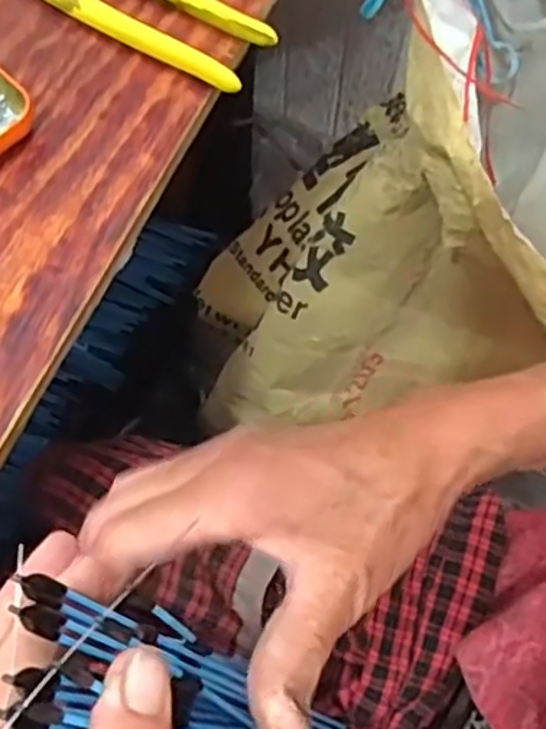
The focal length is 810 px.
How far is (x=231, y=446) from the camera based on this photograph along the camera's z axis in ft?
0.970

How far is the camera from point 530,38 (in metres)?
0.670

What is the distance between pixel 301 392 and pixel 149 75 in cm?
49.1

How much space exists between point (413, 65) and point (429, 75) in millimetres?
21

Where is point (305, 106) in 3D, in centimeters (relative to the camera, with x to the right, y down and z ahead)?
(4.9, -38.9, 121.1)

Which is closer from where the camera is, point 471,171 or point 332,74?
point 471,171

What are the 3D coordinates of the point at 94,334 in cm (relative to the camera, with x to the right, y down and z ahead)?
(-21.8, -3.6, 98.2)

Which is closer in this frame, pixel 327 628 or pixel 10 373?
pixel 327 628

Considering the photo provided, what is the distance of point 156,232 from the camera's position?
1.019m

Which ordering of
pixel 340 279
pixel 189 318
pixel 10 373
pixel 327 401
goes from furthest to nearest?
pixel 189 318 → pixel 327 401 → pixel 340 279 → pixel 10 373

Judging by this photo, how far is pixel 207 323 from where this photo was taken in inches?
39.55

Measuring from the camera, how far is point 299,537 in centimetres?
27.9

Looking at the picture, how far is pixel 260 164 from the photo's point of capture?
3.933ft

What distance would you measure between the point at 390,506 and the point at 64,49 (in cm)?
31.5

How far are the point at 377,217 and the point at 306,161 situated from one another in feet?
1.903

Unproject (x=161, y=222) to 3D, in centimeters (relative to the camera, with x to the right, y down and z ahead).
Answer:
(-14.5, -18.5, 104.1)

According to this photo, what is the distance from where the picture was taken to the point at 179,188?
1.096m

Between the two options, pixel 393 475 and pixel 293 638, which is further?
pixel 393 475

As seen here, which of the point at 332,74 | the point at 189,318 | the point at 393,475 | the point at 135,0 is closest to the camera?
the point at 393,475

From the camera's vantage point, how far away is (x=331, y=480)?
0.283 m

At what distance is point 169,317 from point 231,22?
614mm

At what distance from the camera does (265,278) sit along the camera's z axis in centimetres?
90.9

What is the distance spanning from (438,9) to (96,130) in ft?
1.021
